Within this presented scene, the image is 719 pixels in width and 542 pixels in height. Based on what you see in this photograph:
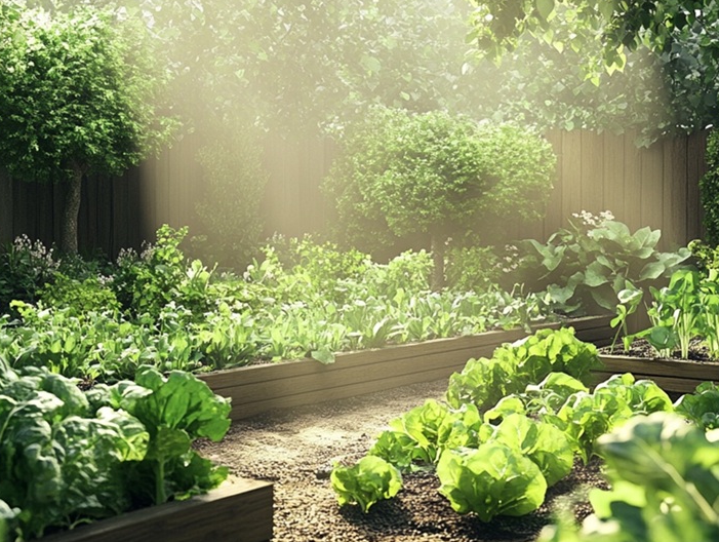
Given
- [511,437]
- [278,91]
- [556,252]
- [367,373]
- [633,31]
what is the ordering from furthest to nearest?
1. [278,91]
2. [556,252]
3. [367,373]
4. [633,31]
5. [511,437]

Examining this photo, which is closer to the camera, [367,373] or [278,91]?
[367,373]

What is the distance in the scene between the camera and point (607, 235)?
377 inches

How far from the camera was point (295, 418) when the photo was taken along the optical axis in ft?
17.9

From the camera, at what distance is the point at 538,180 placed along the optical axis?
10455 millimetres

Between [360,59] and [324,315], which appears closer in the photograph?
[324,315]

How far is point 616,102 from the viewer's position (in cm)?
1343

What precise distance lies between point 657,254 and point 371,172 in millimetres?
3157

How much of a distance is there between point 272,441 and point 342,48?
46.7 ft

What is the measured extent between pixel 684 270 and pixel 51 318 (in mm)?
3750

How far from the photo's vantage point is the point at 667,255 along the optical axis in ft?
30.7

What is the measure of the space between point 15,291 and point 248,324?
13.2 ft

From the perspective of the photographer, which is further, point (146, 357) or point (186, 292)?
point (186, 292)

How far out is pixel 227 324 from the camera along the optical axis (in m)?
5.85

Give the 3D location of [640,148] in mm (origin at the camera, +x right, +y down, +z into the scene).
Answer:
(3041, -1328, 10855)

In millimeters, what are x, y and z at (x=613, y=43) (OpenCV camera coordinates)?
(1388, -1241, 5464)

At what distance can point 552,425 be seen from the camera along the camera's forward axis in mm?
3475

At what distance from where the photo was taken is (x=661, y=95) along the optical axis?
12677 mm

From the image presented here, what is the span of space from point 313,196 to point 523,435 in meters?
9.10

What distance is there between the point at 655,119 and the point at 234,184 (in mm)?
5437

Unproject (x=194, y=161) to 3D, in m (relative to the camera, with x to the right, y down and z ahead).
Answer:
(-2.00, -1.32, 11.99)

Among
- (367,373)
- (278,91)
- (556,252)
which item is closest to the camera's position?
(367,373)

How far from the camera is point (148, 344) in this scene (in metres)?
5.48
